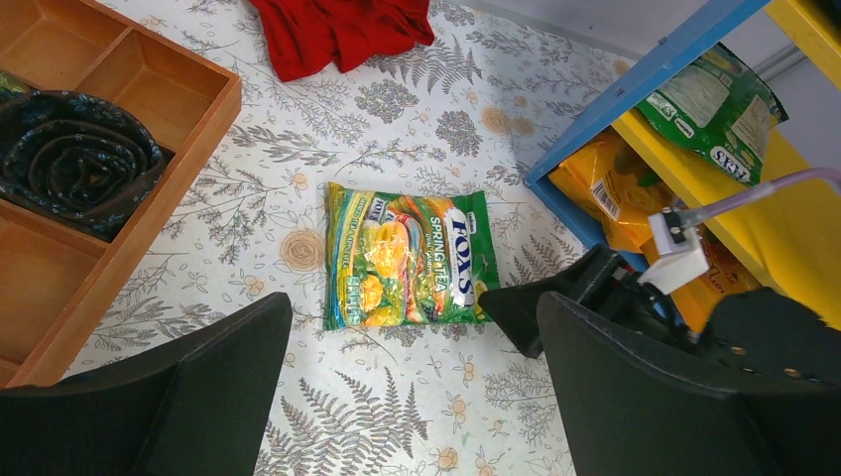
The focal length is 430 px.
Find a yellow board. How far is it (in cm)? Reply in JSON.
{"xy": [780, 232], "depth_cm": 41.6}
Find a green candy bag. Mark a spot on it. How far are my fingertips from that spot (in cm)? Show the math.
Where the fingertips would meet: pixel (416, 296), depth ≈ 14.9 cm
Green candy bag: pixel (413, 272), depth ≈ 38.7 cm
Ahead = object depth - fingertip depth = 38.7 - 14.9 = 23.8 cm
Right of the fingertips ≈ -0.6 cm
Down from the fingertips ≈ 0.8 cm
Distance = sqrt(ahead^2 + right^2 + down^2) = sqrt(23.8^2 + (-0.6)^2 + 0.8^2) = 23.8 cm
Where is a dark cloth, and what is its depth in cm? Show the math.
Pixel: (82, 161)
Edge pixels: (47, 216), (96, 97)
Apparent size = sqrt((96 - 47)^2 + (216 - 97)^2) = 129 px
Actual size ≈ 8.6 cm
Depth = focal length * actual size / apparent size = 430 * 8.6 / 129 = 28.7 cm
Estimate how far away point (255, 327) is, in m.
0.115
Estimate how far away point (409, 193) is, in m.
0.440
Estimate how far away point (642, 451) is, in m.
0.081
